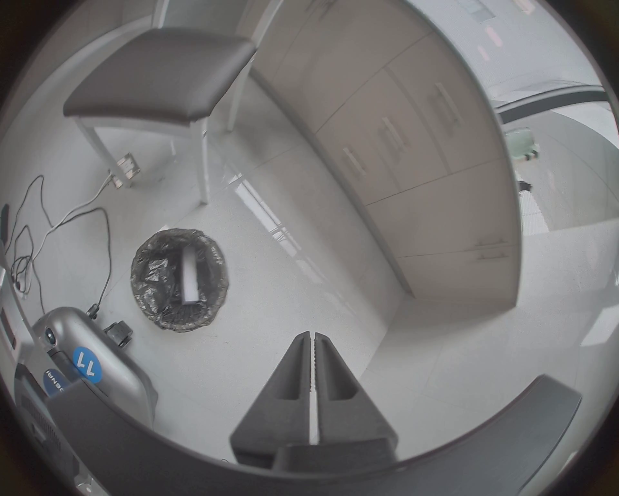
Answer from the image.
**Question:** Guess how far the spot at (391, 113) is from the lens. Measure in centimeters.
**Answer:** around 45.2 cm

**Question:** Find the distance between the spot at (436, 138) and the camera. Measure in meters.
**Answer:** around 0.412 m

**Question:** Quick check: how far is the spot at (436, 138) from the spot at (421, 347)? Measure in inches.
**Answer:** around 40.4 in

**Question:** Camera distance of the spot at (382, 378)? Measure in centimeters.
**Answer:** around 77.4 cm

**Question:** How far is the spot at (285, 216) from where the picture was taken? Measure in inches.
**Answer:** around 29.2 in

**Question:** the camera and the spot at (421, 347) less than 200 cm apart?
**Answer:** yes

